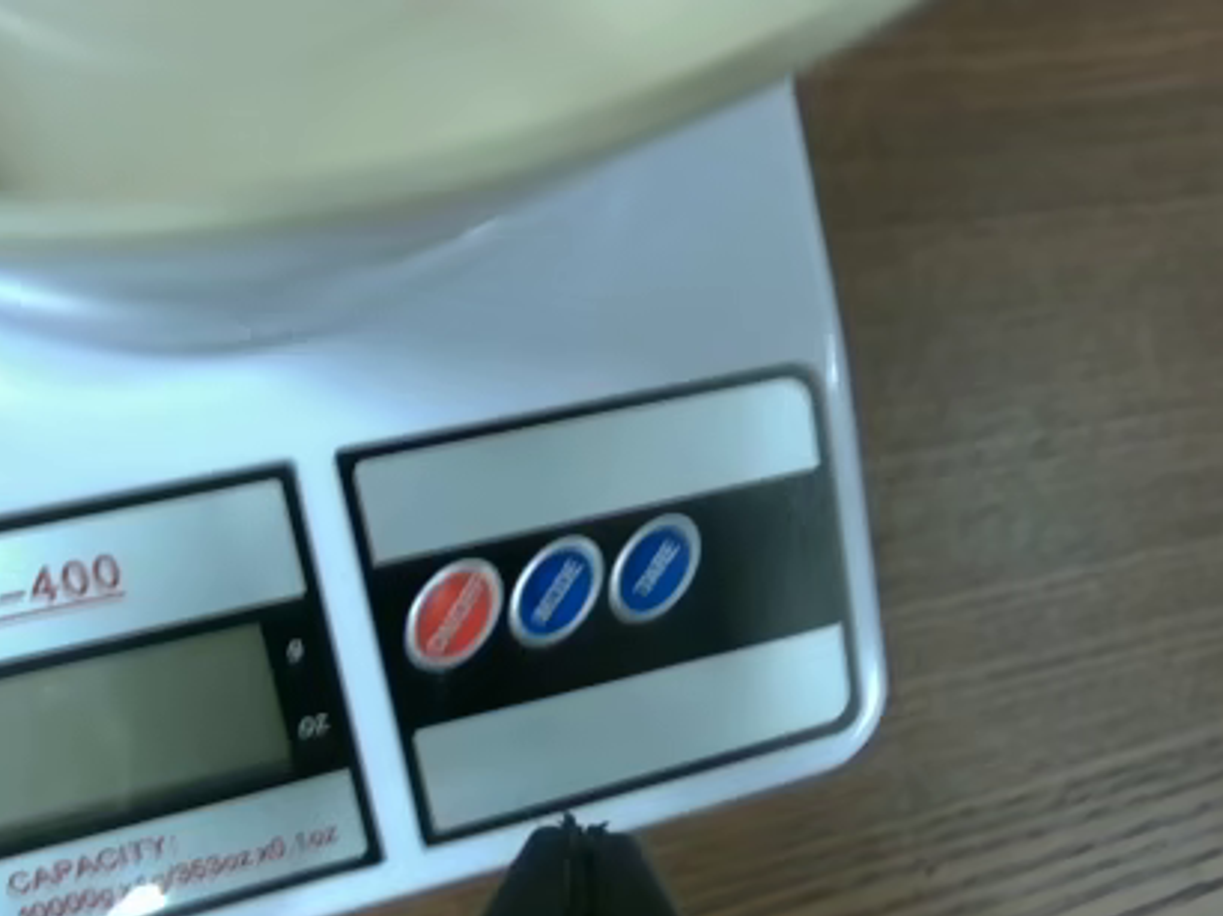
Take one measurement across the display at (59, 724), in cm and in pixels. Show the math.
Physical size: about 1.9 cm
Edge pixels: (47, 670), (80, 816)
Size in the image = sqrt((80 - 47)^2 + (816 - 670)^2) = 150 px
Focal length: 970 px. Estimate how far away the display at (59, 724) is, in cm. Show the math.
Distance = focal length * physical size / size in the image = 970 * 1.9 / 150 = 12.3 cm
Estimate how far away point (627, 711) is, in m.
0.14
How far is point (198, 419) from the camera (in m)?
0.12
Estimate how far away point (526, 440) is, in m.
0.13
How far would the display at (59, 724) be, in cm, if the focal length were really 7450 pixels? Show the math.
Distance = focal length * physical size / size in the image = 7450 * 1.9 / 150 = 94.4 cm
